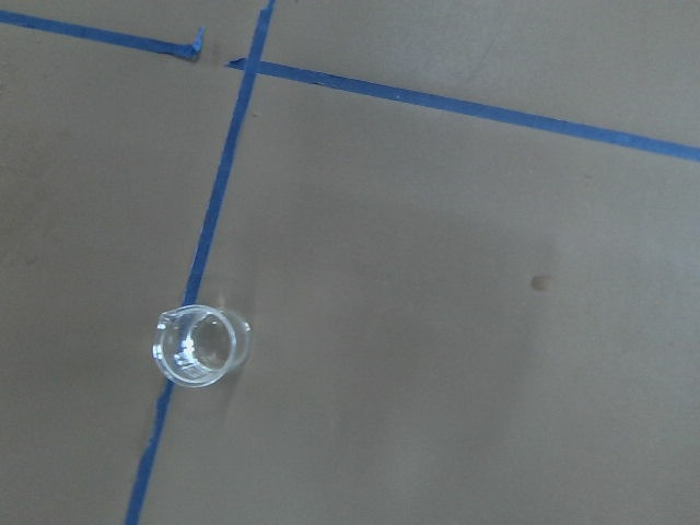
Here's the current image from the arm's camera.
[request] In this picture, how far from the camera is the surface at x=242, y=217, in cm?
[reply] 37.5 centimetres from the camera.
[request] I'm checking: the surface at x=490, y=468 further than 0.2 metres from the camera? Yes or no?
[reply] yes
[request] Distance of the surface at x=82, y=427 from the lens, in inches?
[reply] 14.3 inches from the camera.
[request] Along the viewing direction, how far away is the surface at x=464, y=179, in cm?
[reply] Looks like 37.1 centimetres.
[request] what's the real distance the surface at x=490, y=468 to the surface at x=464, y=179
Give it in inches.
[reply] About 8.1 inches, straight-line.
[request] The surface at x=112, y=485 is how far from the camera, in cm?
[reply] About 36.0 centimetres.
